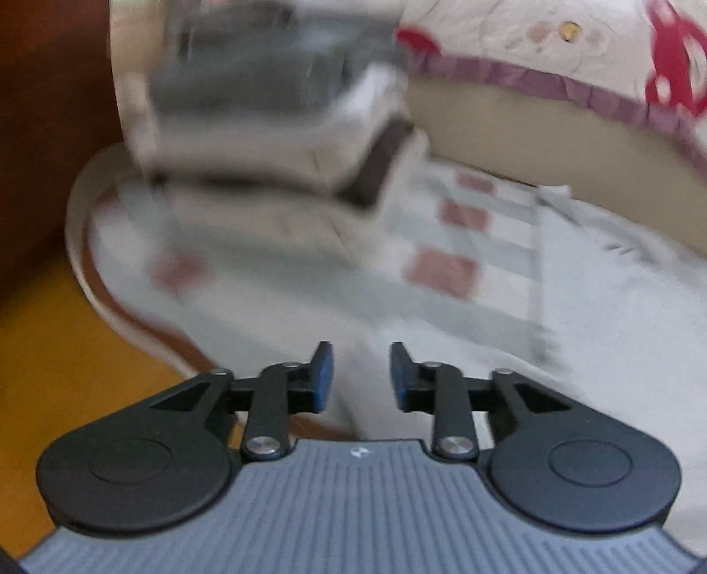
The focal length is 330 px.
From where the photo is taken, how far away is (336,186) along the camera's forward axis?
28.9 centimetres

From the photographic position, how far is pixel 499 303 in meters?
0.285

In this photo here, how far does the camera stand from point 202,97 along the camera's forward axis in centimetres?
22.9

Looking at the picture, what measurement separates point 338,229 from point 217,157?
0.449 ft

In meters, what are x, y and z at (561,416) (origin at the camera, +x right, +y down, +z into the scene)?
(0.049, 0.031, 0.063)

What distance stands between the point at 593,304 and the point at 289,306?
31.1cm

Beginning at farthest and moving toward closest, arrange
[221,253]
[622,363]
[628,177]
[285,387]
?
[628,177]
[221,253]
[622,363]
[285,387]

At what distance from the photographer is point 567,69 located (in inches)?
14.94

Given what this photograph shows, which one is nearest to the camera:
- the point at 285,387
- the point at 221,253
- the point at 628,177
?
the point at 285,387

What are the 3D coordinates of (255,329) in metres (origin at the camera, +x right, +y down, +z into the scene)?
(-0.080, 0.034, 0.259)

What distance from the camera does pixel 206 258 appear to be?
1.070 feet

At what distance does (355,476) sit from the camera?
53 mm

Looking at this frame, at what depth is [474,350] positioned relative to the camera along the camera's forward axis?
0.782 ft

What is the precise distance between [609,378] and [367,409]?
20.9 cm

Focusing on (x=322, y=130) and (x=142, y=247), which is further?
(x=142, y=247)

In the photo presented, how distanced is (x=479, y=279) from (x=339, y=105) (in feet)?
0.676

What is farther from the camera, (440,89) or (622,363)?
(440,89)

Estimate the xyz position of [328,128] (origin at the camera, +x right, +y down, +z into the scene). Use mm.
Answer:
(-20, -126, 242)

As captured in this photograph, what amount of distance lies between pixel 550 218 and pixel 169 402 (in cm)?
53.4

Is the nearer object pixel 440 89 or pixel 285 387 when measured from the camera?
pixel 285 387

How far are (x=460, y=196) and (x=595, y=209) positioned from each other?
255 mm

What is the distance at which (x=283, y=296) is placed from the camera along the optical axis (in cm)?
28.3

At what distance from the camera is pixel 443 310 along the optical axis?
0.273 metres
